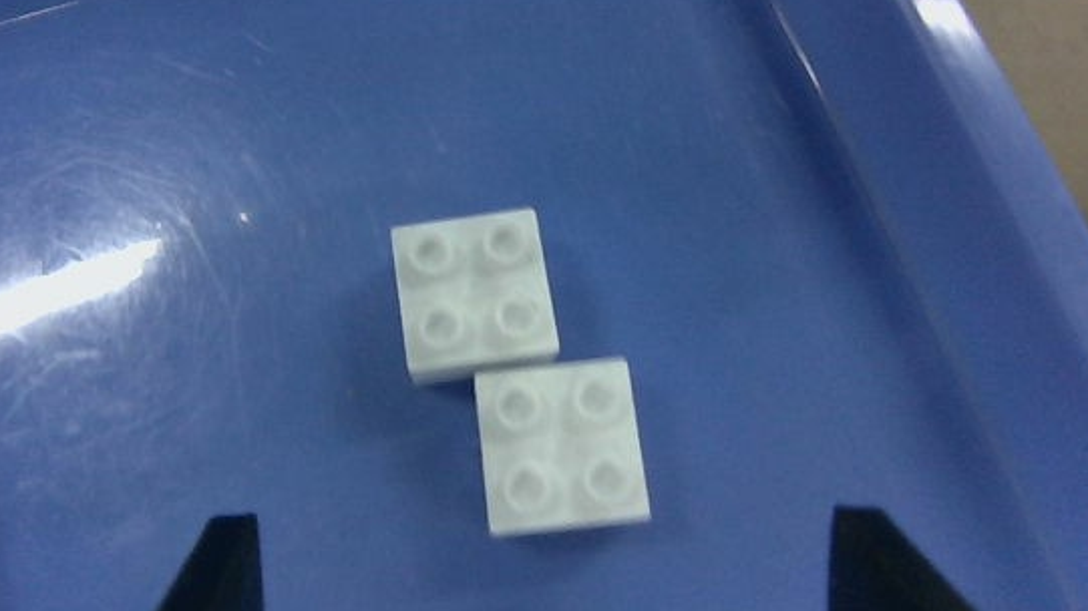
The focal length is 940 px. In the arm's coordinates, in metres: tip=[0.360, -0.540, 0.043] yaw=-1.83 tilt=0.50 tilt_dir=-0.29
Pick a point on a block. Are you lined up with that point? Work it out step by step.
Block: pixel (558, 423)
Spot straight below the gripper: (530, 540)
Error right in the picture ≈ 0.006 m
Error up in the picture ≈ 0.022 m
Picture right, in the arm's axes = (cos(yaw), sin(yaw)) = (cos(-1.83), sin(-1.83)) = (-0.256, -0.967)
Picture up, in the arm's axes = (-sin(yaw), cos(yaw)) = (0.967, -0.256)
Move = error right · picture right + error up · picture up = 0.006 · (-0.256, -0.967) + 0.022 · (0.967, -0.256) = (0.020, -0.011) m
Goal = tip + move = (0.360, -0.540) + (0.020, -0.011) = (0.380, -0.551) m
Length of the move = √(0.020² + (-0.011)²) = 0.023 m
Lined up (within 0.02 m)? 0.023 ≥ 0.02, so no
